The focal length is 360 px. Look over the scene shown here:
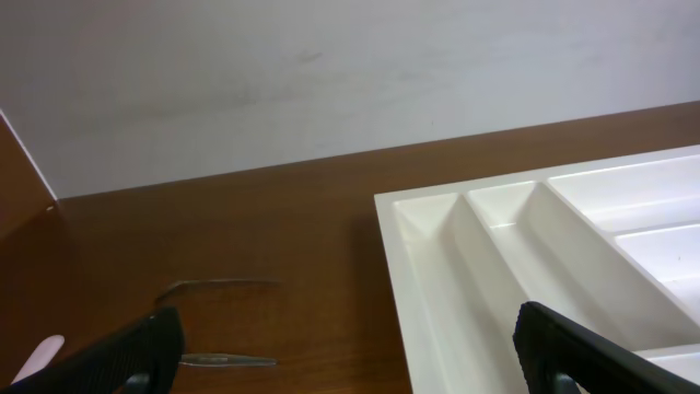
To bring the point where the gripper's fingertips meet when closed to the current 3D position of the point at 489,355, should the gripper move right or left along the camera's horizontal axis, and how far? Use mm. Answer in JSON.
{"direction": "right", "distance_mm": 108}

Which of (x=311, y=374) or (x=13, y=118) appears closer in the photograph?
(x=311, y=374)

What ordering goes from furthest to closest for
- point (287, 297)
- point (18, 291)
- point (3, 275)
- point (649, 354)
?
point (3, 275) > point (18, 291) > point (287, 297) > point (649, 354)

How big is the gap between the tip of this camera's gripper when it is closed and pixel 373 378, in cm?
20.3

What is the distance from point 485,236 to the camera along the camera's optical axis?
1.059 feet

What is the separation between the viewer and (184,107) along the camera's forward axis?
22.66 inches

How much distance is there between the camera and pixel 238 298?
362mm

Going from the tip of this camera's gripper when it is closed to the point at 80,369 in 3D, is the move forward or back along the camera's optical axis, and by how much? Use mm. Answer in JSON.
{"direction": "back", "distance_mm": 33}

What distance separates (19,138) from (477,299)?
749 millimetres

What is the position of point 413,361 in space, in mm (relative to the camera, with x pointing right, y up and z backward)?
(38, -101, -219)

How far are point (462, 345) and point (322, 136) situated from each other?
417mm

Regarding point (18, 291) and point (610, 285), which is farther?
point (18, 291)

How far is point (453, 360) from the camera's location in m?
0.28

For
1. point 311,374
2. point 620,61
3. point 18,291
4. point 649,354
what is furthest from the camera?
point 620,61

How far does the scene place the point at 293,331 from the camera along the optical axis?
317mm

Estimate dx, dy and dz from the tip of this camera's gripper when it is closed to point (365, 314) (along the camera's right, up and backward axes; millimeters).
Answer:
(14, -72, -226)

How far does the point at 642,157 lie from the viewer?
1.255ft

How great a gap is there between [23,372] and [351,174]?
1.403 feet

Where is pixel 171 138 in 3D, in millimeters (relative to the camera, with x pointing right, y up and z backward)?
(-306, 101, -599)

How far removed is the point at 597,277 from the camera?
0.30 meters

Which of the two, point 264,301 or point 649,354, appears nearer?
point 649,354

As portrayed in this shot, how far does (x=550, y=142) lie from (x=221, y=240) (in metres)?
0.51

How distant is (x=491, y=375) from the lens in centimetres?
26.1

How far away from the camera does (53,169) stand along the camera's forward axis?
617 mm

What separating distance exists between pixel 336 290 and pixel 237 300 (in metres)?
0.10

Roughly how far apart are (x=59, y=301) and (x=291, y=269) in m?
0.27

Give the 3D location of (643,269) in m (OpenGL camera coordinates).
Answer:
(0.213, -0.052, -0.257)
